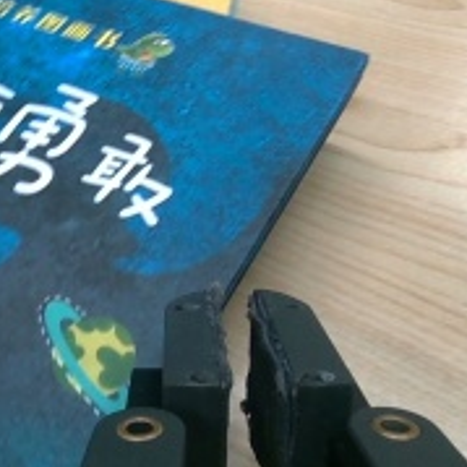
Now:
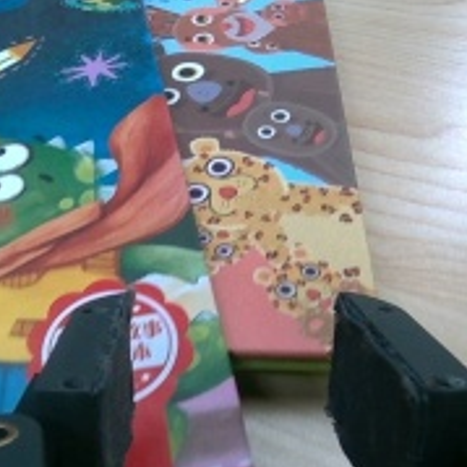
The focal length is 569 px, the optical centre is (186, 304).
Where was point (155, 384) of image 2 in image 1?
out of view
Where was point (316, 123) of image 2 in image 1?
out of view
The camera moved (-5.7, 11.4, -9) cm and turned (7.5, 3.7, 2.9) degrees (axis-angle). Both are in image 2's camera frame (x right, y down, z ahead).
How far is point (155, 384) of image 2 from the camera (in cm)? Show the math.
Match in image 1: out of view, so can't triangulate
Depth: about 12.3 cm
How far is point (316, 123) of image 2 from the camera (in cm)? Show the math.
Match in image 1: out of view, so can't triangulate
Depth: about 18.4 cm
